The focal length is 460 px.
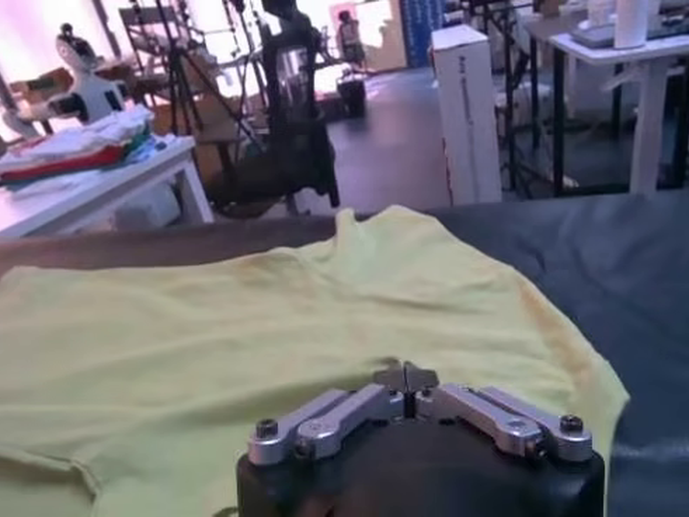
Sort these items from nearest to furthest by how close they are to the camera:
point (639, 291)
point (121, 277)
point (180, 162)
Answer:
point (639, 291) → point (121, 277) → point (180, 162)

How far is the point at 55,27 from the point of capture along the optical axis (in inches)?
163.73

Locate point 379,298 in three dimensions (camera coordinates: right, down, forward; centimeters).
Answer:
(2.7, 3.0, 34.4)

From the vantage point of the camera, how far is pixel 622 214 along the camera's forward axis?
1.249ft

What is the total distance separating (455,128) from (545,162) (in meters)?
1.844

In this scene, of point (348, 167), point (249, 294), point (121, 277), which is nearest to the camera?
point (249, 294)

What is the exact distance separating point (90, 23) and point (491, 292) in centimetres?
526.7

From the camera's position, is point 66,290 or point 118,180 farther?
point 118,180

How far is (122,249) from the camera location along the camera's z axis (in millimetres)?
558

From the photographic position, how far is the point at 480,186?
1.070 meters

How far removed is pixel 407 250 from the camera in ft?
1.308

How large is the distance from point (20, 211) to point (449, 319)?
0.834 metres

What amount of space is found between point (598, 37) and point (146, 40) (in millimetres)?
4450

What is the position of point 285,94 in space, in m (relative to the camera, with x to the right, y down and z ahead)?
(-0.220, -0.621, 1.788)

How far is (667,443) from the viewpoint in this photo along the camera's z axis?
19.6cm

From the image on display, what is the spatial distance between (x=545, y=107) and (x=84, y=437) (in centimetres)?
344.4

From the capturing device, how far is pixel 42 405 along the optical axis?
327 mm

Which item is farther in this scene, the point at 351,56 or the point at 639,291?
the point at 351,56

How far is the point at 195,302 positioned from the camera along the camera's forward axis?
40.4 centimetres

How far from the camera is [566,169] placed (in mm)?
2441

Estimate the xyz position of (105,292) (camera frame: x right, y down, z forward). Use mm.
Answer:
(-226, 33, 457)

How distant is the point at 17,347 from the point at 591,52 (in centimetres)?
120.7
